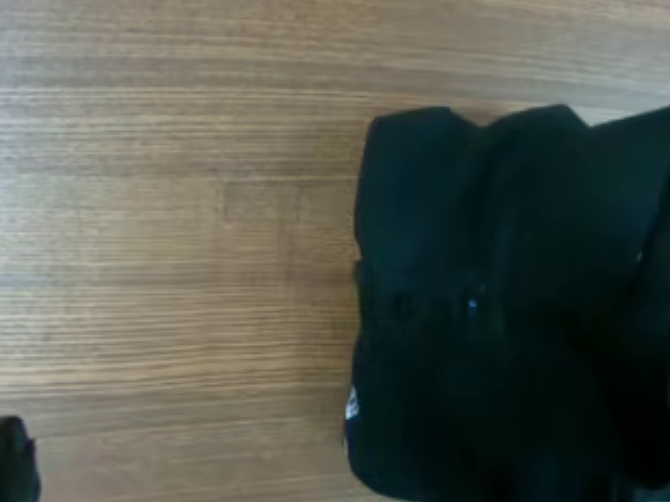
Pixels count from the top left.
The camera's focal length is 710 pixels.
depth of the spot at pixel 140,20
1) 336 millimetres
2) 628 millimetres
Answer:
1) 336 millimetres
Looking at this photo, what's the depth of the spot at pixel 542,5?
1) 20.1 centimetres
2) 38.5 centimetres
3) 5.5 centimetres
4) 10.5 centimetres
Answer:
2) 38.5 centimetres
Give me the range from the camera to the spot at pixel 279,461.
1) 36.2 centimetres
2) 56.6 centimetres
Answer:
1) 36.2 centimetres
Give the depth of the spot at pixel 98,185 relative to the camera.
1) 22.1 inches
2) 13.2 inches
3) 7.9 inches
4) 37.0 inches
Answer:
2) 13.2 inches
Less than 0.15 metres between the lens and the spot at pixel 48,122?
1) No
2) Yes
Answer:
1) No
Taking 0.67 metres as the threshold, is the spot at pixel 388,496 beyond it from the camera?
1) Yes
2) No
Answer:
2) No
